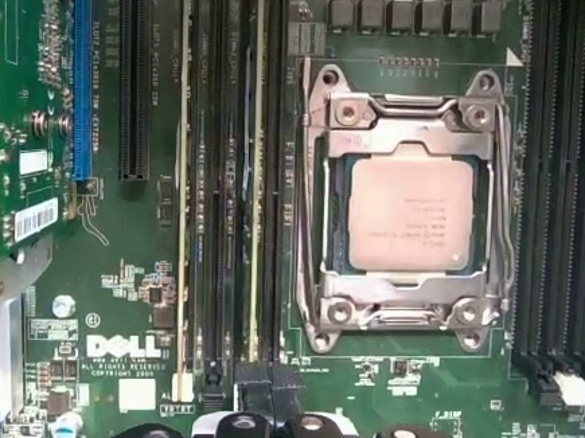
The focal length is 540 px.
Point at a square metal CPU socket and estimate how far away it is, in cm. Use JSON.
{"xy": [410, 207], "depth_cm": 18.5}
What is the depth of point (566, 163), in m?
0.190
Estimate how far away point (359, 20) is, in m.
0.183
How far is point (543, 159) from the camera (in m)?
0.190
